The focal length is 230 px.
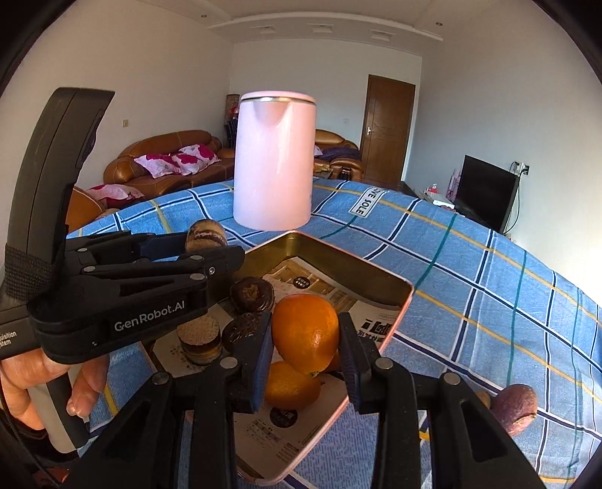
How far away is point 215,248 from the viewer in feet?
0.466

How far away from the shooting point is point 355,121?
3.512 metres

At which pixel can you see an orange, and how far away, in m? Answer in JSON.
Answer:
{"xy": [304, 332], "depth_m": 0.098}

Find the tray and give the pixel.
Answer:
(405,296)

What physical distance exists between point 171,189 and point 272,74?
3172 mm

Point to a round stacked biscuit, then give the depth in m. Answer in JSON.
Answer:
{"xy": [199, 338], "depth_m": 0.144}

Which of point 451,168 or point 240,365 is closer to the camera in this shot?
point 240,365

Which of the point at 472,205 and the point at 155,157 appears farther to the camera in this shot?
the point at 155,157

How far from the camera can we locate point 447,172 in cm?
221.0

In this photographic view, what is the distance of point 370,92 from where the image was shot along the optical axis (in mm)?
3190

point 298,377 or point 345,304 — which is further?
point 345,304

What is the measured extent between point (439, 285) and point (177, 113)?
3.604 metres

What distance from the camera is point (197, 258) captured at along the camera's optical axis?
4.67 inches

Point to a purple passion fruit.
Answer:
[513,407]

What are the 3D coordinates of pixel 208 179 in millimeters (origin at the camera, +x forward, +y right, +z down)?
(2163, -988, -828)

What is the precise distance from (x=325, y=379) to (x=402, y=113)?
14.857 feet

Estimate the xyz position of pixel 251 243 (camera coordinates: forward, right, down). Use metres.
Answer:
(0.319, -0.073, -0.023)

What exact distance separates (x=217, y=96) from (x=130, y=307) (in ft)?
14.668

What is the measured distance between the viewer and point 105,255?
0.360 ft

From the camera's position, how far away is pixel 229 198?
423mm

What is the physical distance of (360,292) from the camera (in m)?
0.240
